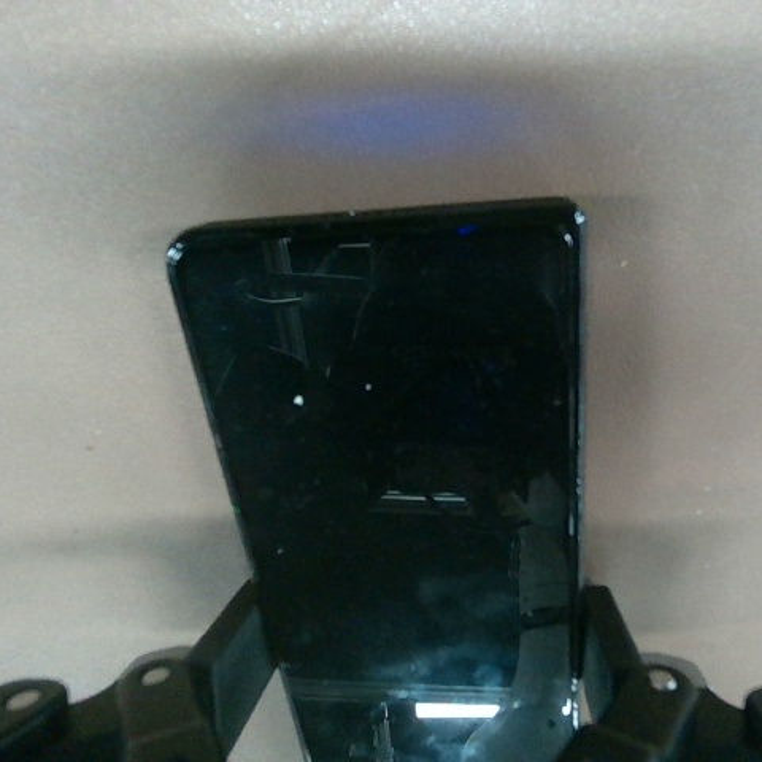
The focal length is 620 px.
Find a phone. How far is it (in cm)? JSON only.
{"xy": [386, 356], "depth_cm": 11.1}
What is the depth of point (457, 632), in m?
0.135
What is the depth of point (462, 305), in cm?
10.6
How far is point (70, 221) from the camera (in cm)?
10.8
